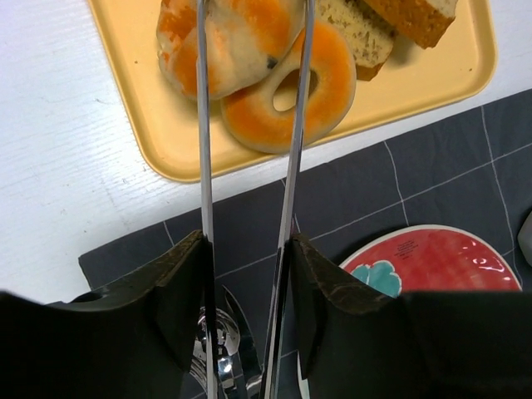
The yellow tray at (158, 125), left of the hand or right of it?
The yellow tray at (158, 125)? left.
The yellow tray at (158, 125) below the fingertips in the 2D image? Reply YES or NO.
NO.
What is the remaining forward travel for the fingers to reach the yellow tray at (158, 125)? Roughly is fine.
That'd be 12 centimetres.
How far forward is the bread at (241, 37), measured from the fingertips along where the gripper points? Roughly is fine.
About 10 centimetres.
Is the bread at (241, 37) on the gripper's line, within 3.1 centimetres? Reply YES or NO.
NO
